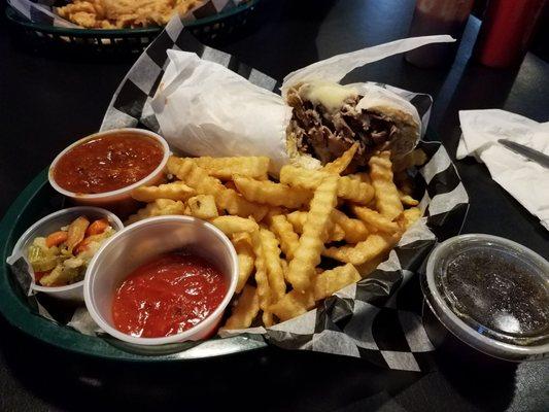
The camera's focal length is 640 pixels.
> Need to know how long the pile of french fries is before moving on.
Approx. 13.2 cm
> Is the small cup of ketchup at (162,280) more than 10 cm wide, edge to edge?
No
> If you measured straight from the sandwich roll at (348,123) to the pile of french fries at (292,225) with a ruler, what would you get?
Approx. 6.8 cm
